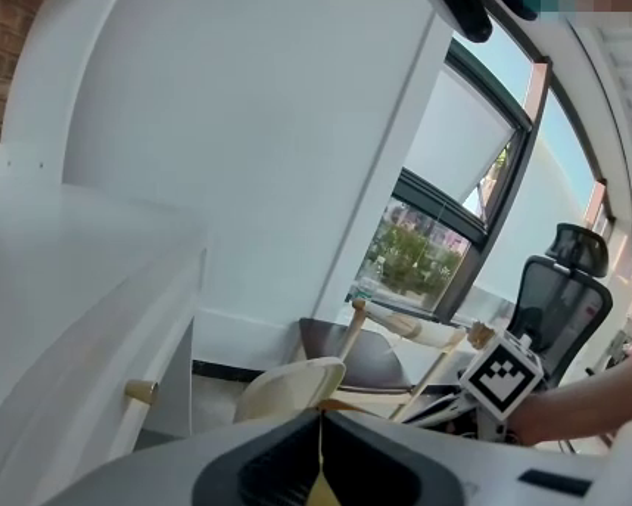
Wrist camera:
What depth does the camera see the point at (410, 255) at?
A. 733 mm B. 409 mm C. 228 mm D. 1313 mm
D
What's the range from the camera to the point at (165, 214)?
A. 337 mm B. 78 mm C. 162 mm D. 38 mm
A
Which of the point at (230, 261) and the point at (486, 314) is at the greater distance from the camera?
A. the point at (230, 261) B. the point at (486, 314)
B
